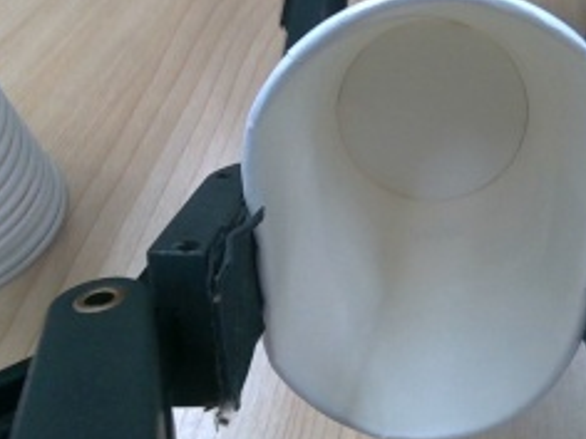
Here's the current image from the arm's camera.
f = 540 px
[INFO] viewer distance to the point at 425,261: 120 mm
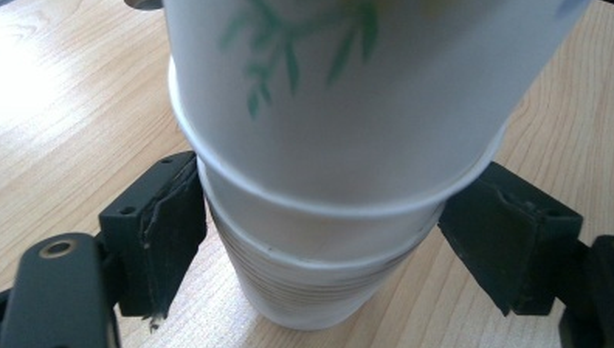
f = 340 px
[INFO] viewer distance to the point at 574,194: 208 mm
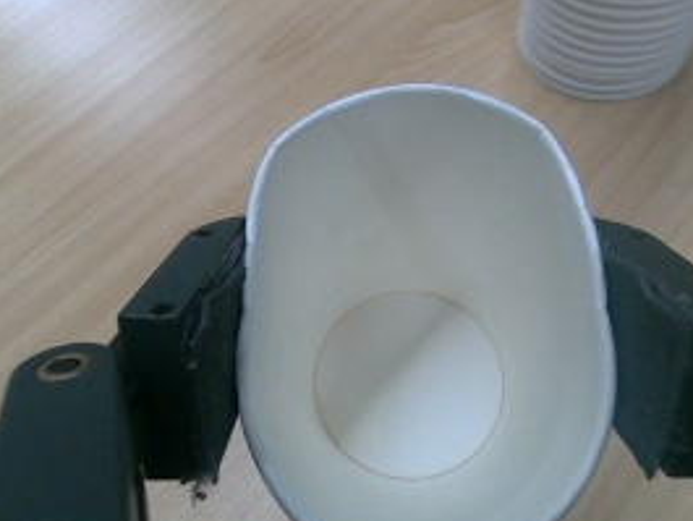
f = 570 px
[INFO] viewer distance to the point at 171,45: 292 mm
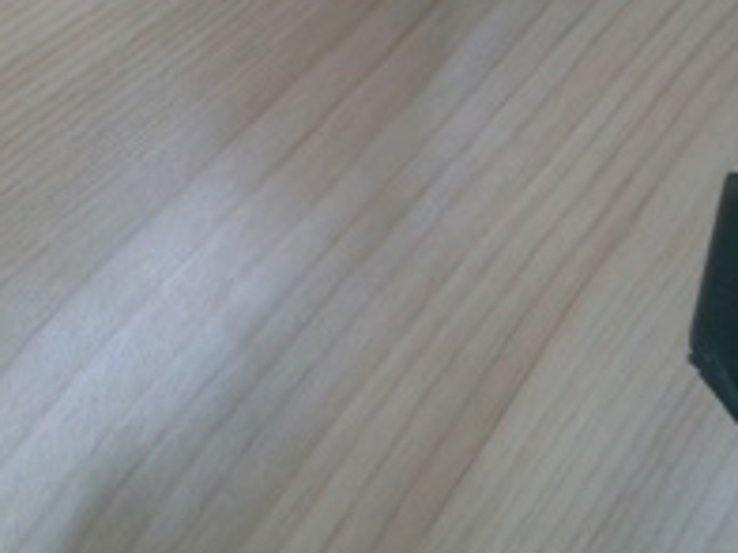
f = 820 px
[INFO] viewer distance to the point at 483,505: 149 mm
